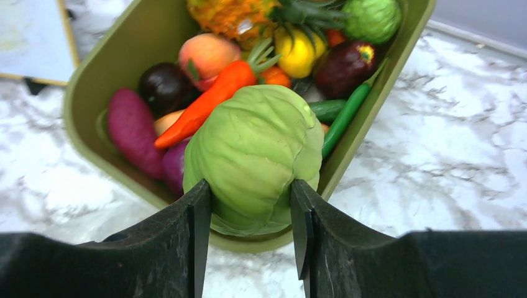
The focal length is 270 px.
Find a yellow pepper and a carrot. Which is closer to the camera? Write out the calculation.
Yellow pepper: at (299, 58), depth ≈ 35.3 cm
Carrot: at (237, 77), depth ≈ 31.1 cm
Depths: 31.1 < 35.3
Answer: carrot
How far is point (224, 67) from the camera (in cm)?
32.4
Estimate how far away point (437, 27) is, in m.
0.466
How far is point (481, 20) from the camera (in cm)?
44.1
